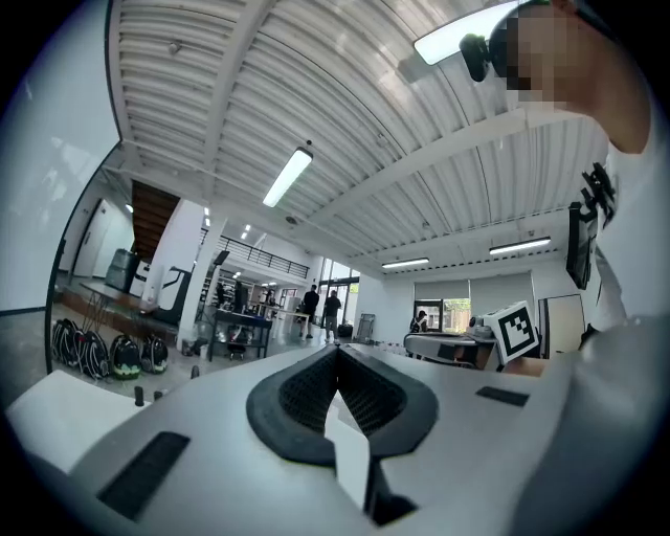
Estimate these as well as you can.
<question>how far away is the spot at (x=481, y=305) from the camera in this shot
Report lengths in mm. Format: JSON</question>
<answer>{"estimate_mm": 3476}</answer>
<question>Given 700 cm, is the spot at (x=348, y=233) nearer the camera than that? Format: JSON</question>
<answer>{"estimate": true}</answer>
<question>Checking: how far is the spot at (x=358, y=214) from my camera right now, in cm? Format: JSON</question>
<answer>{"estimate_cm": 267.3}</answer>
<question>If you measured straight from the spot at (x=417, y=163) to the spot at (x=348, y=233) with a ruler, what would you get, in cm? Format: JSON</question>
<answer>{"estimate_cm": 216.1}</answer>
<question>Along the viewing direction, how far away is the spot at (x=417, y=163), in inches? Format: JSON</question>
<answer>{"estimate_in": 53.7}</answer>
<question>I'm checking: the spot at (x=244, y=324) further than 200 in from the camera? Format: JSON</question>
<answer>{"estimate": false}</answer>
